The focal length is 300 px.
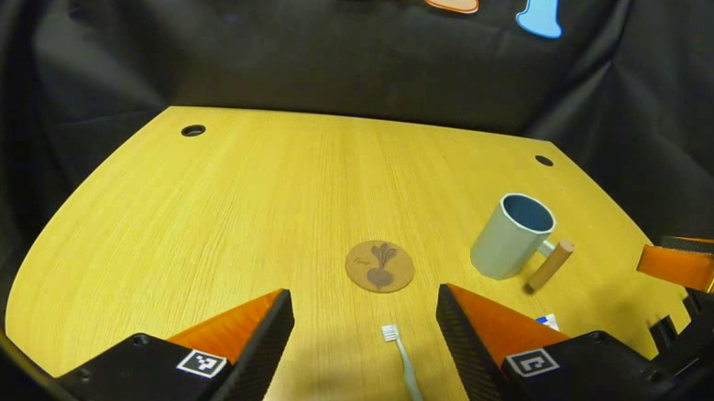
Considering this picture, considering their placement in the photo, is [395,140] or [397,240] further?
[395,140]

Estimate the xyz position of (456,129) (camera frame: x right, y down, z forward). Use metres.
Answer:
(0.257, -0.204, 0.703)

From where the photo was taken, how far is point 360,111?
674mm

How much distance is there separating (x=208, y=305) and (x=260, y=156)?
0.319m

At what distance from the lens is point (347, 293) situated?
0.960ft

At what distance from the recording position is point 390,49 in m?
0.561

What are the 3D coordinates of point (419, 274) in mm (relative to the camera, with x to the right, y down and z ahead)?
(71, 98, 324)

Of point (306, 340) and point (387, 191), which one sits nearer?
point (306, 340)

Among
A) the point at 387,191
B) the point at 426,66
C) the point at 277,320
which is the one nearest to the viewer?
the point at 277,320

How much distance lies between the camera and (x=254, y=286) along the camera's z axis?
0.930 ft

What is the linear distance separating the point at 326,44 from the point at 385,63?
0.141 metres

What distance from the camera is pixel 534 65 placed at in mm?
593

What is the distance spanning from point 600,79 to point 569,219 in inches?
19.35

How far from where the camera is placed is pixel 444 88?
641 millimetres

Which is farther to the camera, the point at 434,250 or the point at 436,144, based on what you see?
the point at 436,144

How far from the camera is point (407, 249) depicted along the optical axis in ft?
1.163

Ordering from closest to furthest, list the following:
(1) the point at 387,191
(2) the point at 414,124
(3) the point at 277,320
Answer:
(3) the point at 277,320
(1) the point at 387,191
(2) the point at 414,124

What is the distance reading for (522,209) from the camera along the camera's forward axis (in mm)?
318

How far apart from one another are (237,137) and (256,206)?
0.224 metres

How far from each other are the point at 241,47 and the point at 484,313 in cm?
65.9

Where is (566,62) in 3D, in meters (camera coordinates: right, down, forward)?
(0.588, -0.418, 0.576)

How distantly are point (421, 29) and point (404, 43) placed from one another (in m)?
0.053

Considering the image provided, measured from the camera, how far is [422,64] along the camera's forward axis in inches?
23.32
